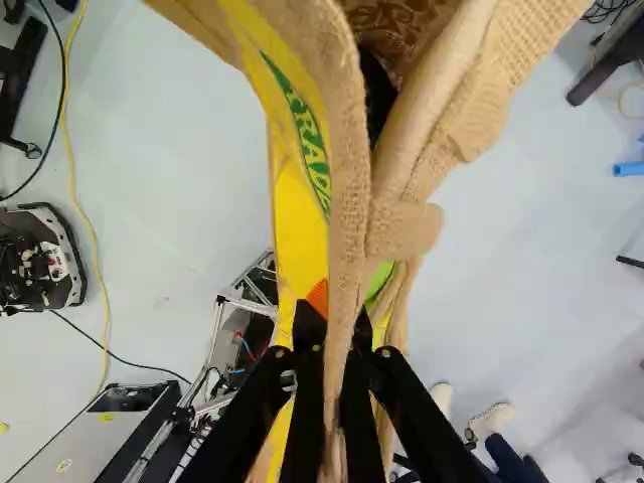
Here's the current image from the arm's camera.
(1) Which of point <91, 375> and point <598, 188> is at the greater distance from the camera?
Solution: point <91, 375>
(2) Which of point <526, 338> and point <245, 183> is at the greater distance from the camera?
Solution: point <526, 338>
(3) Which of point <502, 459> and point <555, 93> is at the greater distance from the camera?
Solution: point <502, 459>
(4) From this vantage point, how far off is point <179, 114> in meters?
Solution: 1.033 metres
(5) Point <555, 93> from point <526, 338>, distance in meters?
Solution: 1.178 metres
